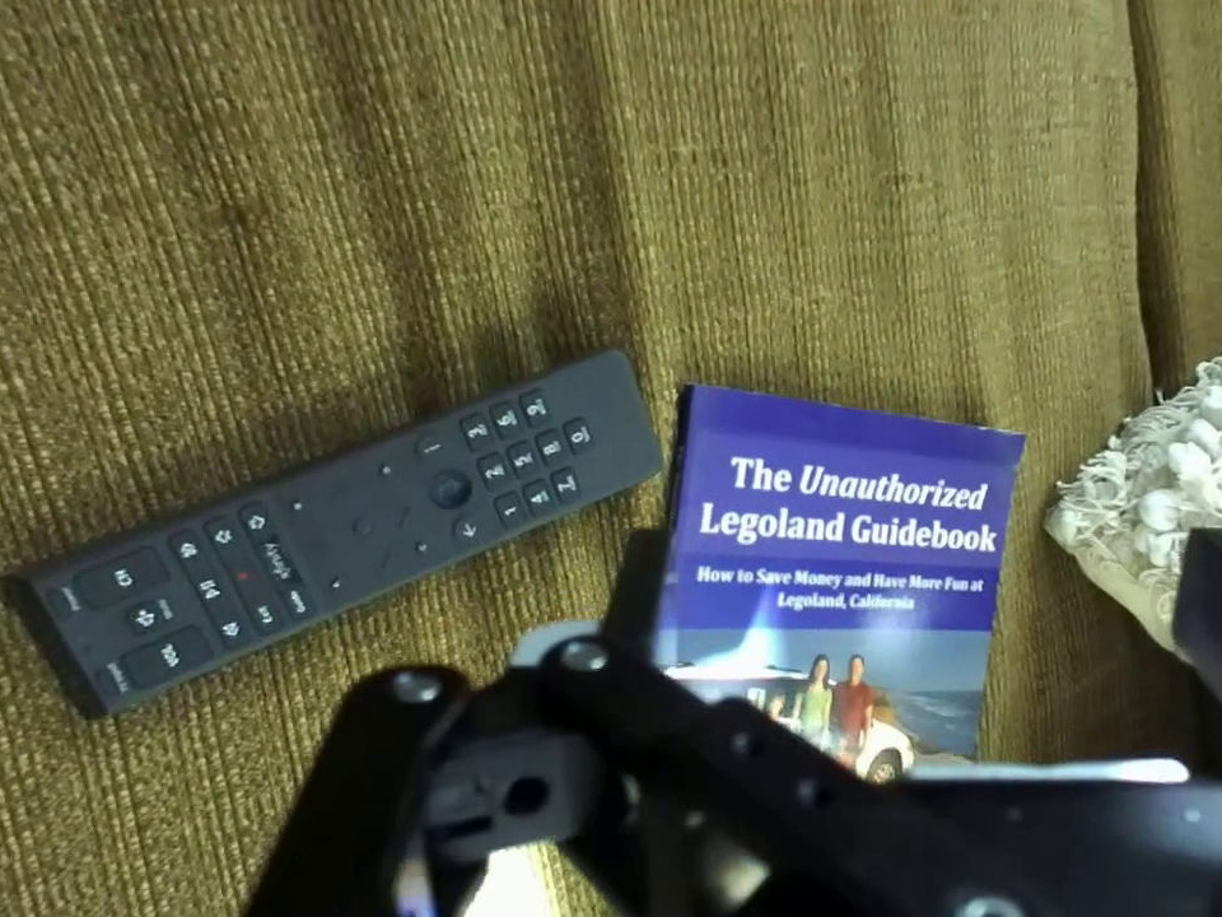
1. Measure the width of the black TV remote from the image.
4.3 centimetres.
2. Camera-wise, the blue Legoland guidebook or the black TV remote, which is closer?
The black TV remote.
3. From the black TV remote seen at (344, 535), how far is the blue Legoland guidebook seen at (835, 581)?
18.0 centimetres.
